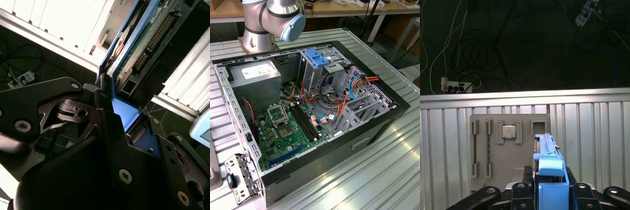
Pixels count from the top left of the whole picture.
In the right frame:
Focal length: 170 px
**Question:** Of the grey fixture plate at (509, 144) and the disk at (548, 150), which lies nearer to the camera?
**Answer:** The disk.

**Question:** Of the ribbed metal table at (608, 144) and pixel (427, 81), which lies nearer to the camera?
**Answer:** The ribbed metal table at (608, 144).

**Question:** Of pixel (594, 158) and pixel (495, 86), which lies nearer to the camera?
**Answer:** Pixel (594, 158).

